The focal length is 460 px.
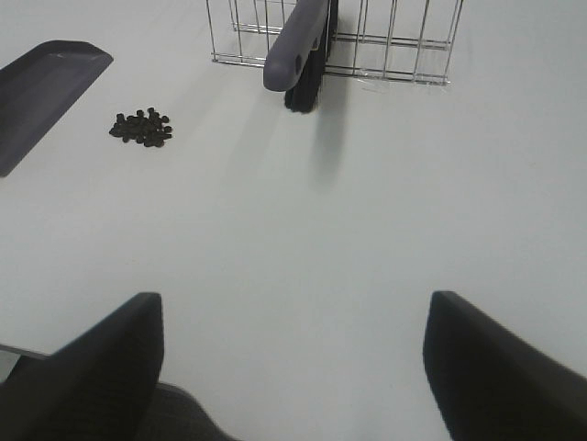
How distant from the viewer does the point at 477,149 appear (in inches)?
19.43

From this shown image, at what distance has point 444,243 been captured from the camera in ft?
1.37

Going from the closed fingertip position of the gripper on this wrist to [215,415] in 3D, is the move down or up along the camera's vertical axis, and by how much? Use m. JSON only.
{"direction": "down", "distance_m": 0.119}

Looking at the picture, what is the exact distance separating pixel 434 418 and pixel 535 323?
116mm

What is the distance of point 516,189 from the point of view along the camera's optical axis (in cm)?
45.6

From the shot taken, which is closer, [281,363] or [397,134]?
[281,363]

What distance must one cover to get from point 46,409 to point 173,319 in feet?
1.06

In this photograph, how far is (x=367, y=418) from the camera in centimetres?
32.5

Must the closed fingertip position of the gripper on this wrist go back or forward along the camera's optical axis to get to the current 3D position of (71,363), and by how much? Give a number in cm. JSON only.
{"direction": "back", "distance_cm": 3.9}

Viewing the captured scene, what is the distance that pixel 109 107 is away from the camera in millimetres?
550

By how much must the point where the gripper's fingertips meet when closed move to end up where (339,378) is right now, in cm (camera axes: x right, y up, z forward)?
(3.4, -9.8, 22.2)

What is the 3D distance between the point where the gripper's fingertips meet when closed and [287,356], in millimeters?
249

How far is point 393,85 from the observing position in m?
0.57

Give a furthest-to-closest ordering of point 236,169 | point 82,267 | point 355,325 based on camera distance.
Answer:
point 236,169
point 82,267
point 355,325

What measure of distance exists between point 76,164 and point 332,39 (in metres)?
0.35

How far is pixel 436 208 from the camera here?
443 millimetres

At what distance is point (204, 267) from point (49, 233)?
0.510ft

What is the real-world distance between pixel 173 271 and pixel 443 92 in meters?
0.38

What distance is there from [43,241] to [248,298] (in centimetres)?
20.3

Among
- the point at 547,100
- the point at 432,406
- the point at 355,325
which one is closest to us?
the point at 432,406

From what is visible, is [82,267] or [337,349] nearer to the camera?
[337,349]

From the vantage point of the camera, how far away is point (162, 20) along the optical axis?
673 mm

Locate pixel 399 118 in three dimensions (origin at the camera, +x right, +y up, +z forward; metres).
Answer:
(0.121, 0.098, 0.528)

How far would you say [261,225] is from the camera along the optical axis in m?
0.43

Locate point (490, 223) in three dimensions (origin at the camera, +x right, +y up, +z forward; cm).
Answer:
(18.3, -1.8, 43.0)

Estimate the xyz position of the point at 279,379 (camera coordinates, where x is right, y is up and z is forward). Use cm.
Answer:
(-1.1, -13.0, 34.3)

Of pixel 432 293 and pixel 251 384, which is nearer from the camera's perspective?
pixel 251 384
